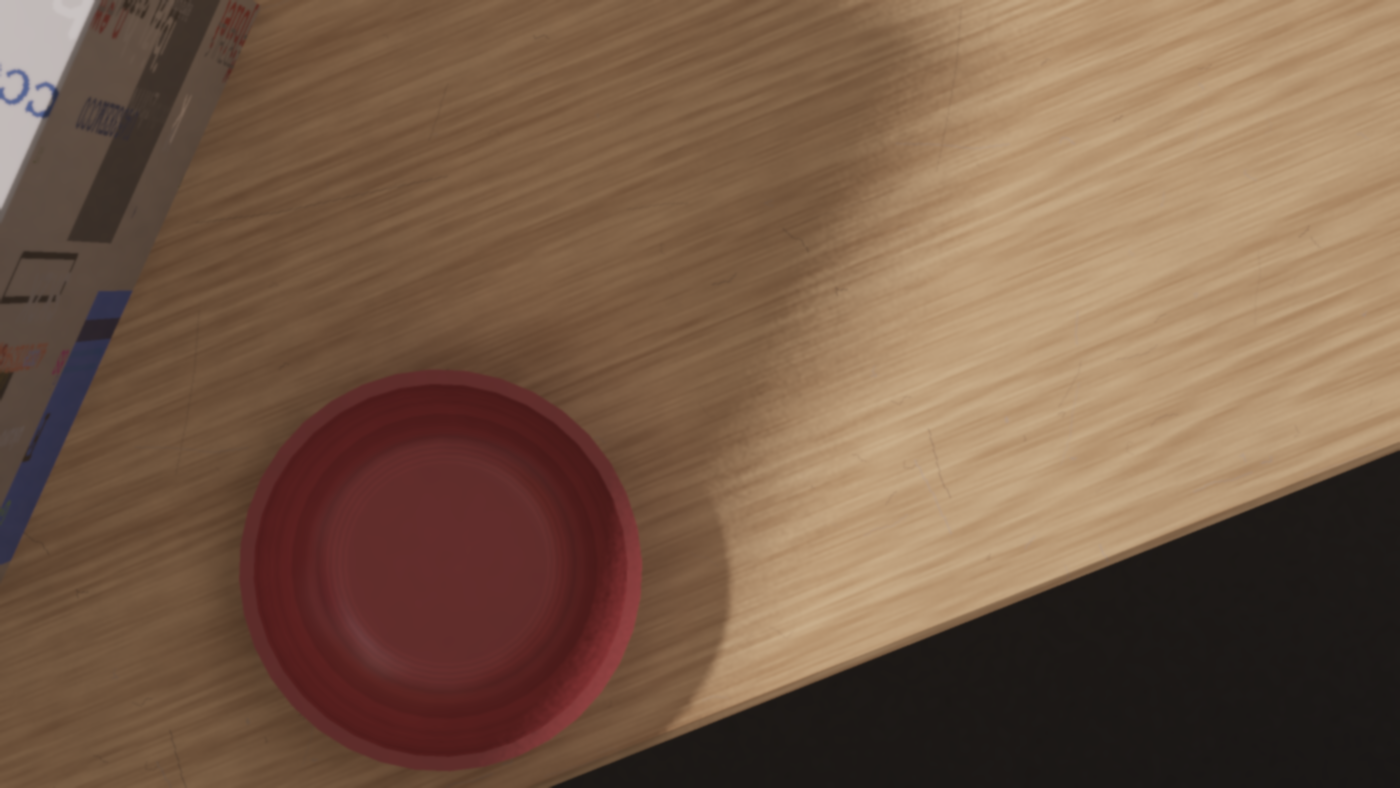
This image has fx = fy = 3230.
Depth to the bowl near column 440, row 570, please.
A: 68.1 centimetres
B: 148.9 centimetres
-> A
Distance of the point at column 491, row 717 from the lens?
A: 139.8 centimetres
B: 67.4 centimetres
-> B
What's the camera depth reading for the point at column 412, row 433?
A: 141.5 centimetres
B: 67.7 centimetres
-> B
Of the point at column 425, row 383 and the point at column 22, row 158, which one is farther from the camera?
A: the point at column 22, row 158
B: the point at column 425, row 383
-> B
